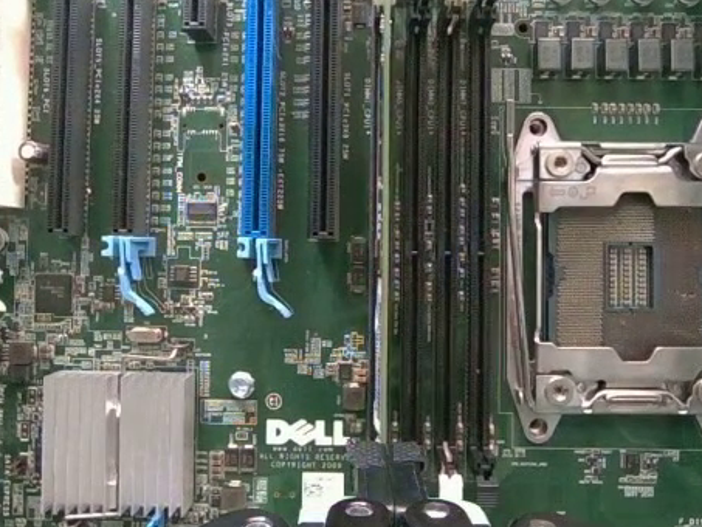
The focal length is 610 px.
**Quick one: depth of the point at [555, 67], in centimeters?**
Its depth is about 19.0 cm.

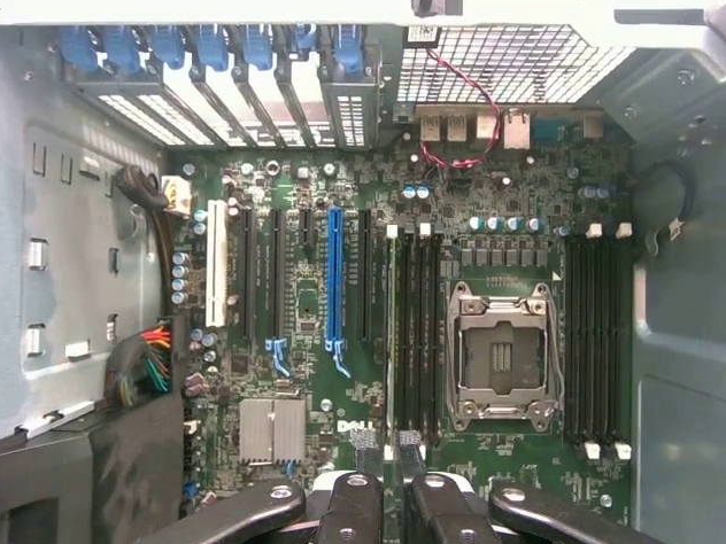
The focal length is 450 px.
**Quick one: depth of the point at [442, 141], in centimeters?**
Its depth is about 31.6 cm.

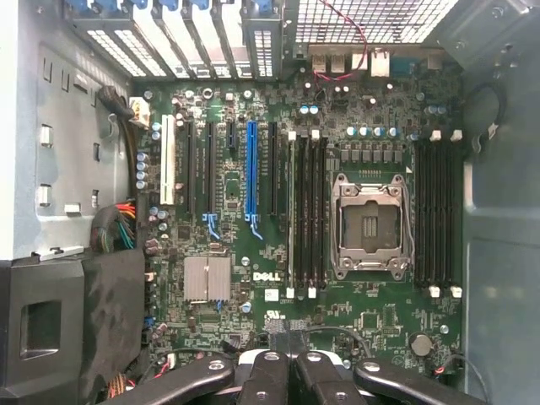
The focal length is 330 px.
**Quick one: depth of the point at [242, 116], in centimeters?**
Its depth is about 33.1 cm.

